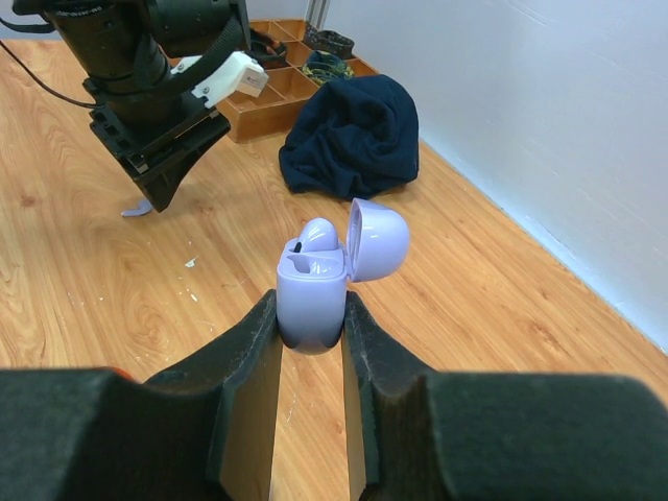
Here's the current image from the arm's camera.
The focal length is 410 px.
Question: From the point at (x=304, y=277), how far is the point at (x=620, y=213)?
a) 89.7 cm
b) 40.2 cm
c) 60.1 cm
d) 133.9 cm
Answer: c)

Question: Check whether the point at (x=136, y=61) lies at a greater depth than the point at (x=620, y=213).
a) No
b) Yes
Answer: a)

Question: Compute the depth of the point at (x=198, y=99) in camera coordinates.
a) 34.8 cm
b) 58.2 cm
Answer: a)

Question: How far does the point at (x=436, y=142) lie from the point of view of this shot?
a) 44.4 cm
b) 26.4 cm
c) 74.6 cm
d) 125.3 cm
Answer: c)

Question: Is the point at (x=437, y=129) nearer to the camera than the point at (x=241, y=469), or the other way round?
a) the point at (x=437, y=129)
b) the point at (x=241, y=469)
Answer: b)

Question: Could you work out the distance between the point at (x=136, y=61) and the point at (x=198, y=99)?
a) 3.2 cm
b) 30.6 cm
c) 6.7 cm
d) 14.4 cm
Answer: c)

Question: What distance separates the point at (x=304, y=277) from the camera?
a) 2.7 cm
b) 1.3 cm
c) 11.0 cm
d) 5.4 cm
Answer: c)

Question: I need the actual distance from the point at (x=241, y=469) to the point at (x=436, y=142), not the on-screen one.
a) 37.3 cm
b) 147.6 cm
c) 74.2 cm
Answer: c)

